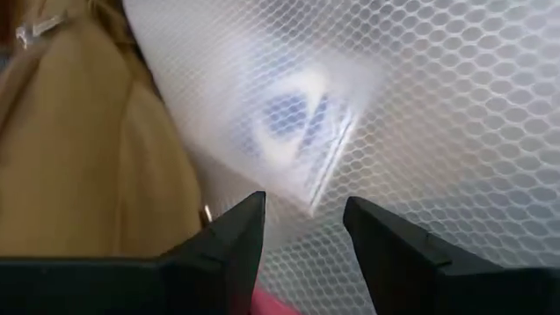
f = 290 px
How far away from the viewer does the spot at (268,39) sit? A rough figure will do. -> About 14 cm.
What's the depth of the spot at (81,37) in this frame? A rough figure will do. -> Depth: 14 cm.
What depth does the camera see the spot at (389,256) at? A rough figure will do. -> Looks like 8 cm.
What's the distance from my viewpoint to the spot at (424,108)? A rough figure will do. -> The spot at (424,108) sits about 10 cm away.
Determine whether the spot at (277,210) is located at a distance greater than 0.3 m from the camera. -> no
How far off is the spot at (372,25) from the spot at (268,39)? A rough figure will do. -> Looks like 5 cm.
